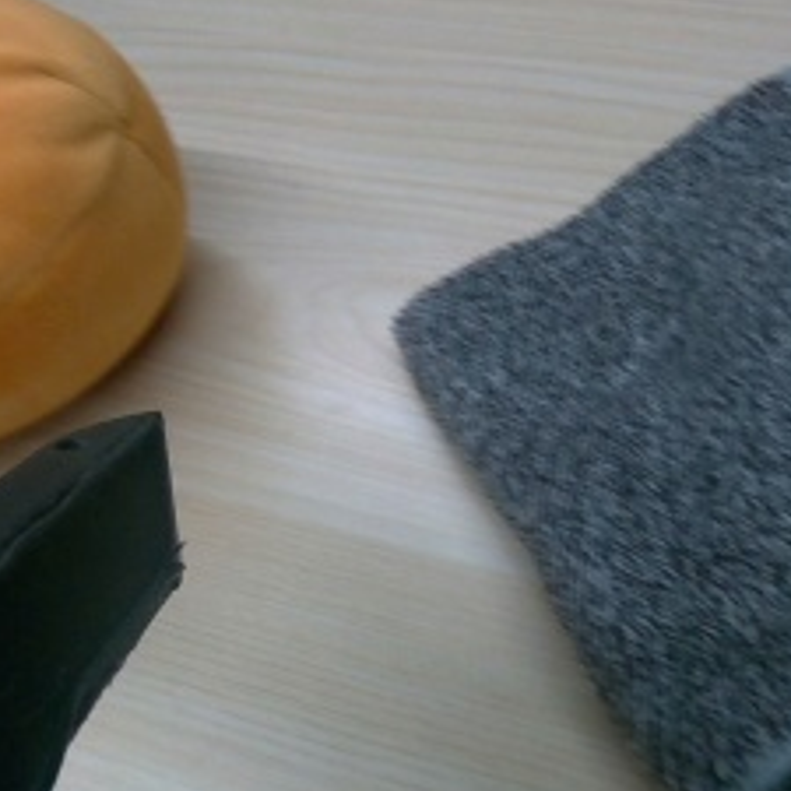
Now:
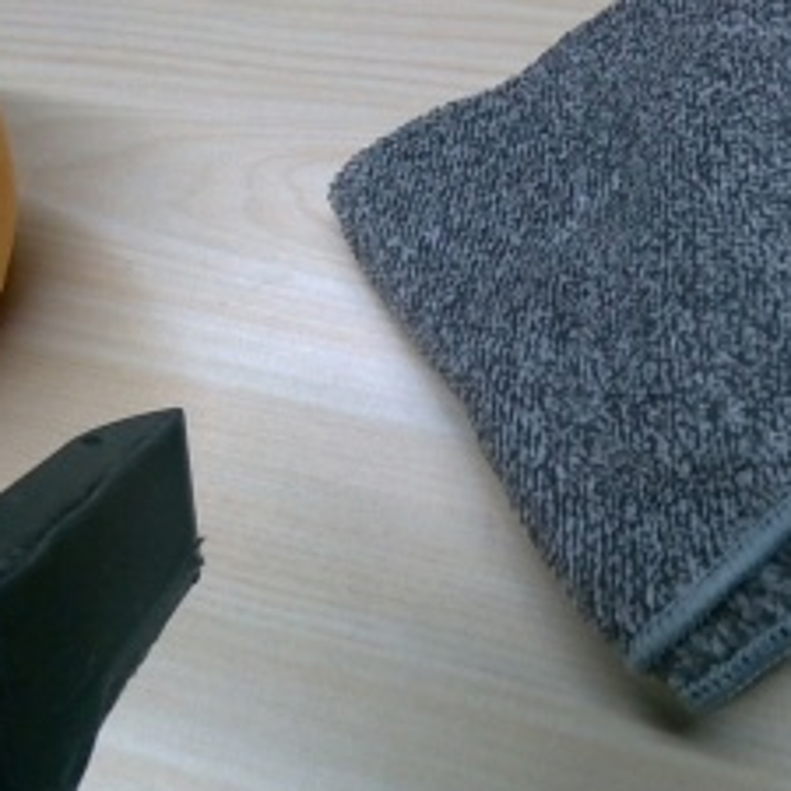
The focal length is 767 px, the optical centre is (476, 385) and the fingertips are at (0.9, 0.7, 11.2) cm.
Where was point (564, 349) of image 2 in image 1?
[629, 504]
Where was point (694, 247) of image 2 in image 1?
[756, 408]
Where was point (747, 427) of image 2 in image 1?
out of view
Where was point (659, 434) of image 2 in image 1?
[725, 595]
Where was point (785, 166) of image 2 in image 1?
out of view
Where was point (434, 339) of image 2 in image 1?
[500, 486]
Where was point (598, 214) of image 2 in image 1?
[657, 357]
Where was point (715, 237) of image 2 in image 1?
[776, 399]
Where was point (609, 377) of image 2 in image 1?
[674, 532]
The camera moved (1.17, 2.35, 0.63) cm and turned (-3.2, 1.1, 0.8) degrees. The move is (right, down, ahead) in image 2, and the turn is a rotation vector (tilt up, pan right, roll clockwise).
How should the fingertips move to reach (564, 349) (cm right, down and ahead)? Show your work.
Match in image 1: (629, 504)
Lens distortion: small
Corrected for the turn = (629, 504) rotated by (3.2, -1.1, -0.8) degrees = (614, 458)
Disparity in y = 458 - 349 = 109 px
Pixels from centre = 458 - 385 = 73 px
Depth = (focal length * move down - pixels from centre * move ahead) / disparity = (767 * 2.35 - 73 * 0.63) / 109 = (1802.45 - 45.99) / 109 = 1756.46 / 109 = 16.1 cm
Right of the camera = (x - centre x) * depth / focal length = (564 - 476) * 16.1 / 767 = 1.8 cm
Down from the camera = (y - centre y) * depth / focal length = (349 - 385) * 16.1 / 767 = -0.8 cm
Offset = (right, down, depth) - fingertips = (1.8, -0.8, 16.1) - (0.9, 0.7, 11.2) = (0.9, -1.5, 4.9) cm
Would closing now pinch that exact spot? no
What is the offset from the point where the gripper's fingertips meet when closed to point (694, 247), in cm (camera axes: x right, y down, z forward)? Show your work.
Match in image 1: (756, 408)
Lens distortion: small
Corrected for the turn = (756, 408) rotated by (3.2, -1.1, -0.8) degrees = (739, 361)
Disparity in y = 361 - 247 = 114 px
Pixels from centre = 361 - 385 = -24 px
Depth = (focal length * move down - pixels from centre * move ahead) / disparity = (767 * 2.35 - (-24) * 0.63) / 114 = (1802.45 - (-15.12)) / 114 = 1817.57 / 114 = 15.9 cm
Right of the camera = (x - centre x) * depth / focal length = (694 - 476) * 15.9 / 767 = 4.5 cm
Down from the camera = (y - centre y) * depth / focal length = (247 - 385) * 15.9 / 767 = -2.9 cm
Offset = (right, down, depth) - fingertips = (4.5, -2.9, 15.9) - (0.9, 0.7, 11.2) = (3.6, -3.6, 4.7) cm
Would closing now pinch that exact spot? no
